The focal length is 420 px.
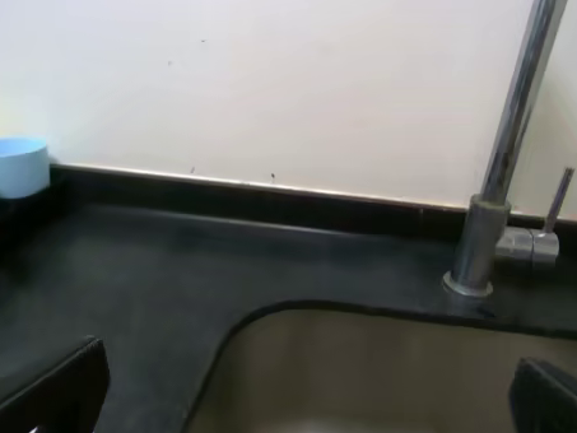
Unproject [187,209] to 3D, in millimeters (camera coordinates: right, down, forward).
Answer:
(-125, -9, 529)

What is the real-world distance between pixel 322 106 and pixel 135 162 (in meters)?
0.243

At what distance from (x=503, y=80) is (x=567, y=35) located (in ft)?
0.243

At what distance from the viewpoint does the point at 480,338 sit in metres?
0.366

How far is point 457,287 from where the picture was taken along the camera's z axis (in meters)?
0.411

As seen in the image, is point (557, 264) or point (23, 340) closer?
point (23, 340)

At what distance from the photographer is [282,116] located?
481mm

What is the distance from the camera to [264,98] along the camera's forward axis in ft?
1.560

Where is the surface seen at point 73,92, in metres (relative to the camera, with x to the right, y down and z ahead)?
(-0.253, -0.146, 0.504)

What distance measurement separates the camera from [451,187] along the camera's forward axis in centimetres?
48.7

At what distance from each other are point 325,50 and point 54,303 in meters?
0.359

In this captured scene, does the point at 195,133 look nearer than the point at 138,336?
No

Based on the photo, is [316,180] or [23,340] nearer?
[23,340]

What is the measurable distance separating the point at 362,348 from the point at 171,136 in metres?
0.328

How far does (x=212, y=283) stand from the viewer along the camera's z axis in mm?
403

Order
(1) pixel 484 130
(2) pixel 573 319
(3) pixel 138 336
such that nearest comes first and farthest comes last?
1. (3) pixel 138 336
2. (2) pixel 573 319
3. (1) pixel 484 130

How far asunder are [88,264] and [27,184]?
5.27 inches

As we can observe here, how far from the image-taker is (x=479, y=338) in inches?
14.43

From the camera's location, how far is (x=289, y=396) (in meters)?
0.363

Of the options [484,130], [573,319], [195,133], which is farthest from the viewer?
[195,133]

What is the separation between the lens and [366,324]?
0.375 meters

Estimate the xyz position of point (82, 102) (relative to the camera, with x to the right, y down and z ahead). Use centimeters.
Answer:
(-24.4, -13.5, 50.8)

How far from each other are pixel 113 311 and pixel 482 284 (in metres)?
0.344
